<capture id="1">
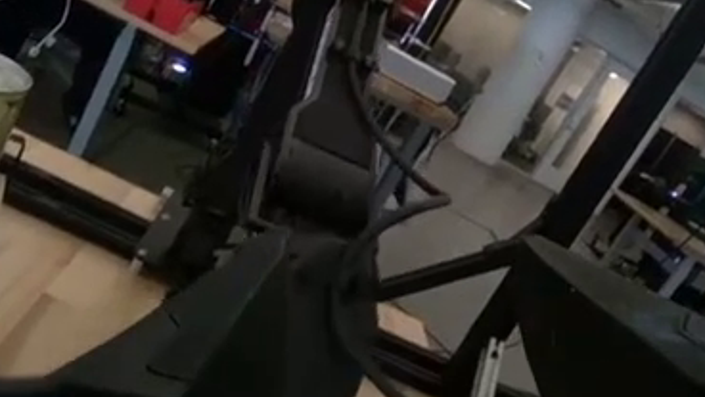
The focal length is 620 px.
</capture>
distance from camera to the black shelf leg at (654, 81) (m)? 0.65 metres.
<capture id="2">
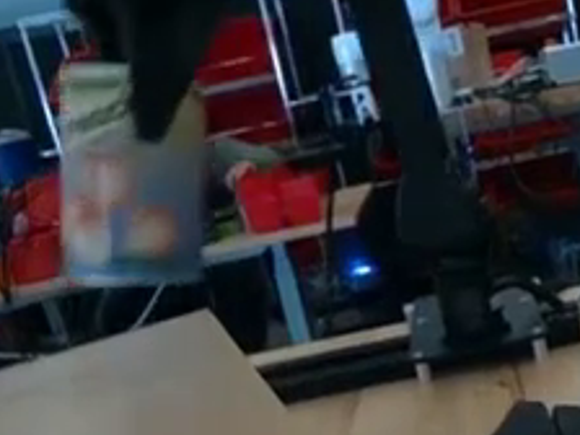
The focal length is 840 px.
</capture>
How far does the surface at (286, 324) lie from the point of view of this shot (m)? 2.89 metres.
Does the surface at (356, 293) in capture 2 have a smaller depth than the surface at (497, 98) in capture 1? Yes.
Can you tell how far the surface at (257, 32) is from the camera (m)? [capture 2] 4.26 metres.
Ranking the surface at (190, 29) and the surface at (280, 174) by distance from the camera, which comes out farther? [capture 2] The surface at (280, 174).
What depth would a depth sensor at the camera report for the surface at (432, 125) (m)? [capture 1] 2.25 metres.
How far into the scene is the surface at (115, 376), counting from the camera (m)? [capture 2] 0.43 metres.
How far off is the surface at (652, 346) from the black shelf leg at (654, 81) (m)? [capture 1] 0.66 metres.
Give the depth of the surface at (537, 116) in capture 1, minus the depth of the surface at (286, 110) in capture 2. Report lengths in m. 0.69 metres.
